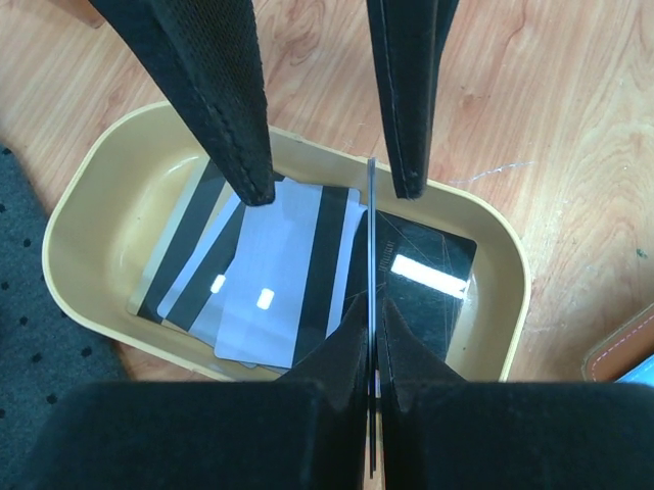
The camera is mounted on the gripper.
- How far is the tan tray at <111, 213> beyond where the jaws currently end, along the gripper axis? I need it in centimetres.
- Approximately 6.3 cm.
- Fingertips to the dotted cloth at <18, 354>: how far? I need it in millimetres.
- 168 mm from the fingertips.
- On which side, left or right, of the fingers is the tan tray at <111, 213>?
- Pretty sure it's left.
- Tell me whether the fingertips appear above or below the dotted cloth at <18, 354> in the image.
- The fingertips appear above the dotted cloth at <18, 354> in the image.
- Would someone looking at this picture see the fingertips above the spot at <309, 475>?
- Yes.
